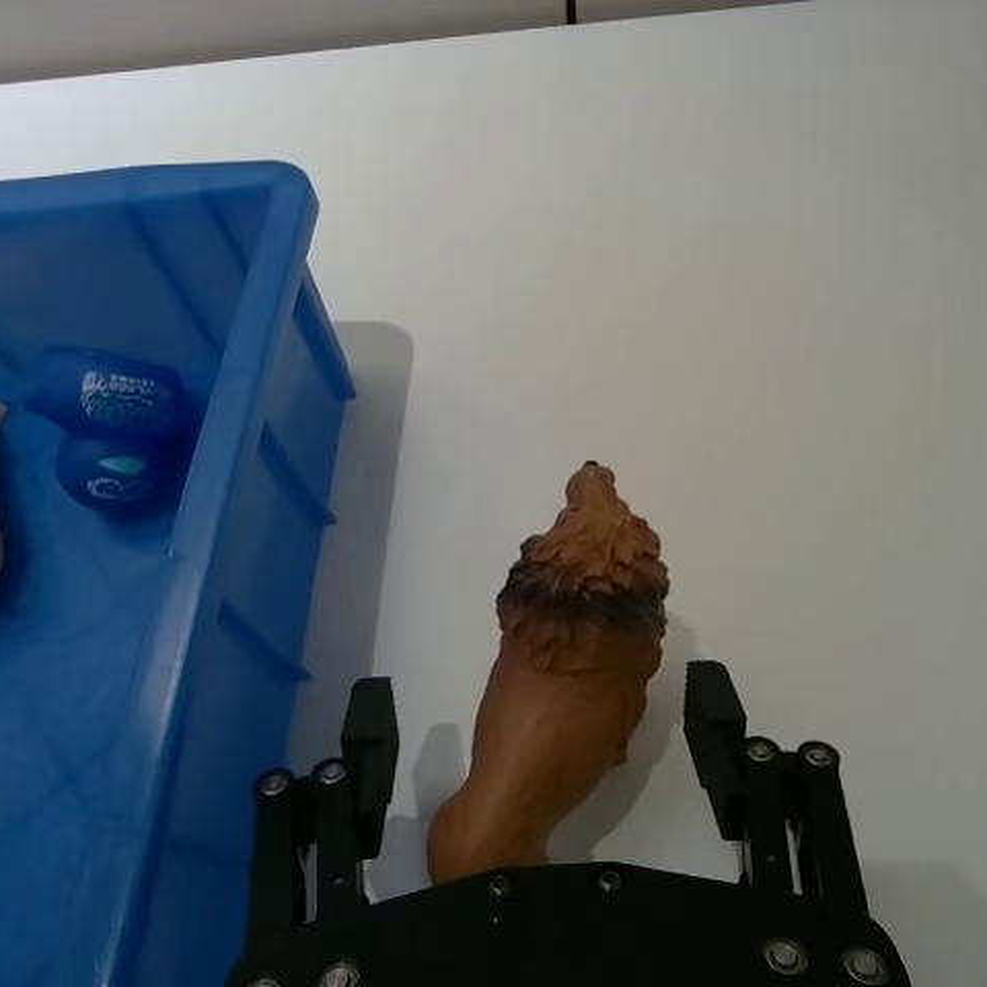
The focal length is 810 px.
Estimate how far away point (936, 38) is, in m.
0.329
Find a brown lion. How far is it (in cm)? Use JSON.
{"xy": [562, 689], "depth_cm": 15.0}
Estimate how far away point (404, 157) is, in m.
0.328
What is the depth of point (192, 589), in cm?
15.2
